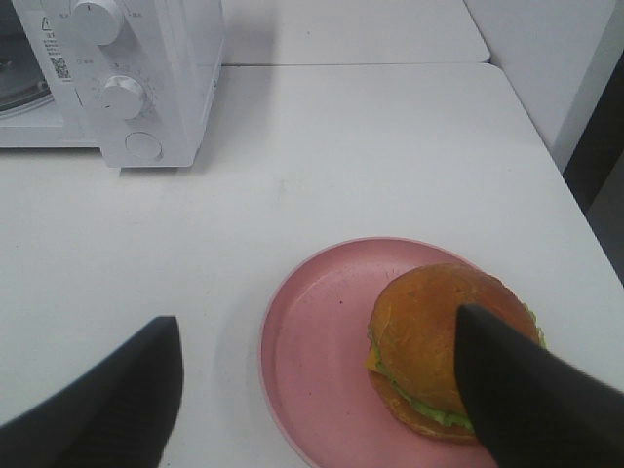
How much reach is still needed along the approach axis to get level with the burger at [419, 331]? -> 15.6 cm
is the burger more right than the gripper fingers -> yes
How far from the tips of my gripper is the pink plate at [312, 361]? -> 27.6 cm
